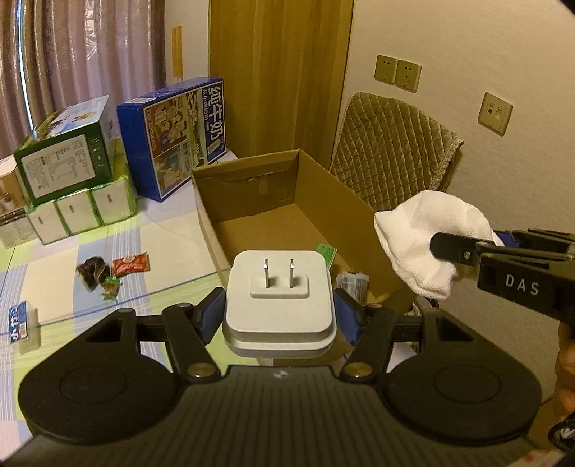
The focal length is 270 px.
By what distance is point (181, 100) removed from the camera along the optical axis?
511 mm

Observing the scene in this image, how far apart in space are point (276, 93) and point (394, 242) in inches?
28.70

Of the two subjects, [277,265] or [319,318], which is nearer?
[319,318]

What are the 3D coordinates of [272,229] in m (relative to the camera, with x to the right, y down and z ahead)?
(-0.015, 0.002, 0.519)

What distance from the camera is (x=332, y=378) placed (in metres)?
0.057

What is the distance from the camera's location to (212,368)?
0.201 feet

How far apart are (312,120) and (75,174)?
784 millimetres

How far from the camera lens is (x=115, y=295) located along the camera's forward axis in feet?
1.224

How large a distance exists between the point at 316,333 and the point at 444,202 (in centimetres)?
13.9

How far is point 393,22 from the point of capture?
1.957 feet

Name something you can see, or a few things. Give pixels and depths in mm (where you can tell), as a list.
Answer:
- blue milk carton (176,133): 538 mm
- open cardboard box (316,187): 484 mm
- small blue-and-white pack (22,322)
- checked table (162,230): 499 mm
- white power adapter (279,293): 133 mm
- red snack packet (131,264): 410 mm

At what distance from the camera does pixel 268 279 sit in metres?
0.136

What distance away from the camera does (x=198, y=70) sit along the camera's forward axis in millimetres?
700

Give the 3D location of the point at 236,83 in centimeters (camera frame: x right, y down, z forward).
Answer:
(-12.6, -41.6, 68.7)

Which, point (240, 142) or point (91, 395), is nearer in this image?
point (91, 395)

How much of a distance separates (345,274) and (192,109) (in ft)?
1.592

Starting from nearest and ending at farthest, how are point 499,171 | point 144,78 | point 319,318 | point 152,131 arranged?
point 319,318, point 152,131, point 499,171, point 144,78

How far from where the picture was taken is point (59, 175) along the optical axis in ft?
1.254
